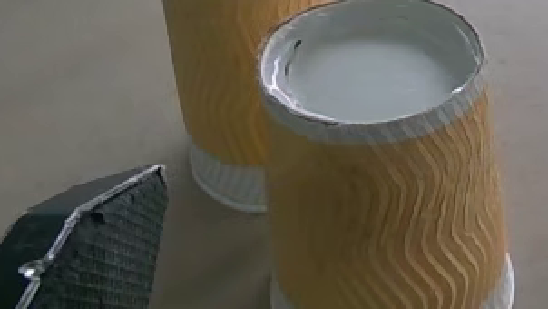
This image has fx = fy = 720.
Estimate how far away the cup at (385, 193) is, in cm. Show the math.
Real span: about 5.9 cm
Edge pixels: (268, 200), (500, 187)
Span in pixels = sqrt((500 - 268)^2 + (200 - 187)^2) = 232 px
Depth = focal length * real span / span in pixels = 720 * 5.9 / 232 = 18.3 cm
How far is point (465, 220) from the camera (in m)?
0.17
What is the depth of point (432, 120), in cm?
15.3
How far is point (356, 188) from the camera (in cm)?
15.9
